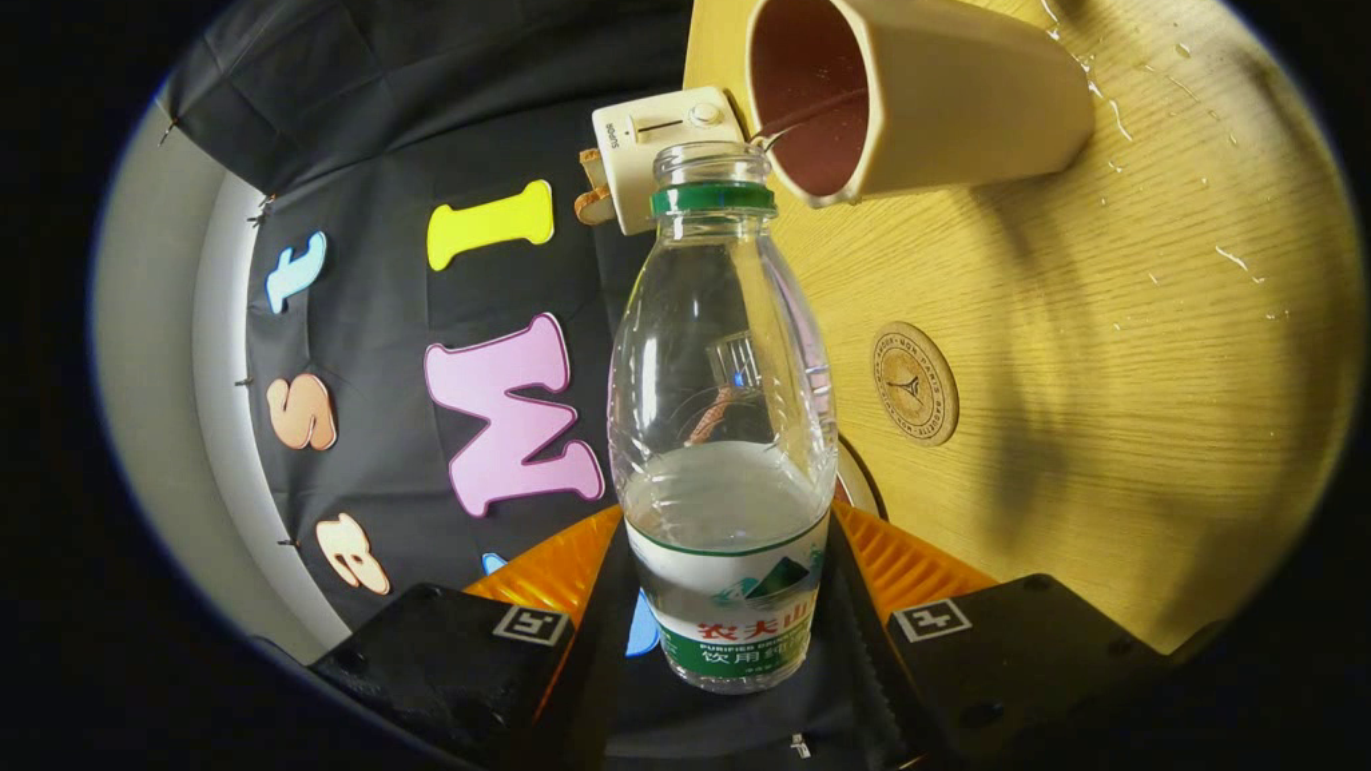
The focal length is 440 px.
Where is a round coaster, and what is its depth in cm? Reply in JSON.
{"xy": [911, 369], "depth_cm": 29.1}
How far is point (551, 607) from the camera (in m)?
0.08
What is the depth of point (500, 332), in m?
0.69
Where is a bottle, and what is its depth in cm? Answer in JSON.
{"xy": [720, 429], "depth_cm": 10.0}
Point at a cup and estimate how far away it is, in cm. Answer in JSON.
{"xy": [929, 92], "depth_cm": 7.7}
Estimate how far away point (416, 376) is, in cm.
65.1
